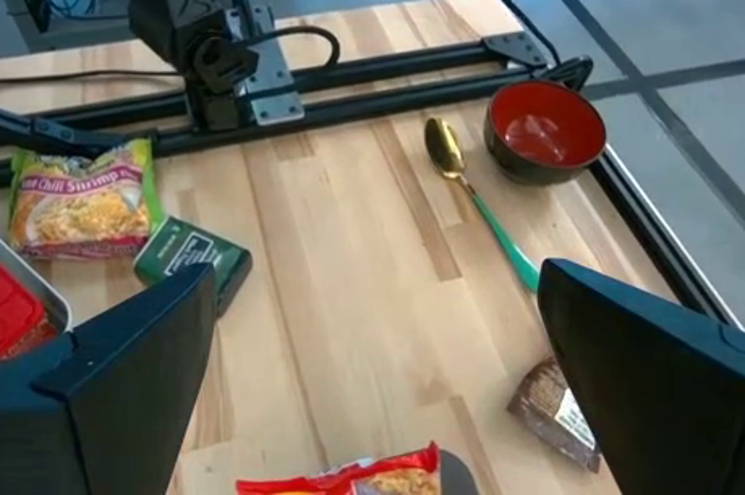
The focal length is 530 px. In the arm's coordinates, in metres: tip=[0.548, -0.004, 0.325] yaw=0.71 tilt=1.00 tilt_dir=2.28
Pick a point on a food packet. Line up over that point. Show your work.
Food packet: pixel (86, 214)
Where the gripper would land: (359, 473)
Gap right in the picture: about -0.222 m
Gap up in the picture: about 0.199 m
Picture right, in the arm's axes = (cos(yaw), sin(yaw)) = (cos(0.71), sin(0.71)) = (0.758, 0.652)
Picture up, in the arm's axes = (-sin(yaw), cos(yaw)) = (-0.652, 0.758)
Move = gap right * picture right + gap up * picture up = -0.222 * (0.758, 0.652) + 0.199 * (-0.652, 0.758) = (-0.298, 0.006) m
Goal = tip + move = (0.548, -0.004) + (-0.298, 0.006) = (0.250, 0.002) m
Distance to move = sqrt((-0.298)^2 + 0.006^2) = 0.298 m
Lined up already (within 0.02 m)? 0.298 >= 0.02, so no
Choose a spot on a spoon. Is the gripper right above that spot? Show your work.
Spoon: pixel (438, 136)
Where the gripper would land: (359, 473)
Gap right in the picture: about 0.088 m
Gap up in the picture: about 0.324 m
Picture right, in the arm's axes = (cos(yaw), sin(yaw)) = (cos(0.71), sin(0.71)) = (0.758, 0.652)
Picture up, in the arm's axes = (-sin(yaw), cos(yaw)) = (-0.652, 0.758)
Move = gap right * picture right + gap up * picture up = 0.088 * (0.758, 0.652) + 0.324 * (-0.652, 0.758) = (-0.145, 0.303) m
Goal = tip + move = (0.548, -0.004) + (-0.145, 0.303) = (0.403, 0.299) m
Distance to move = sqrt((-0.145)^2 + 0.303^2) = 0.336 m
Lined up (within 0.02 m)? 0.336 >= 0.02, so no
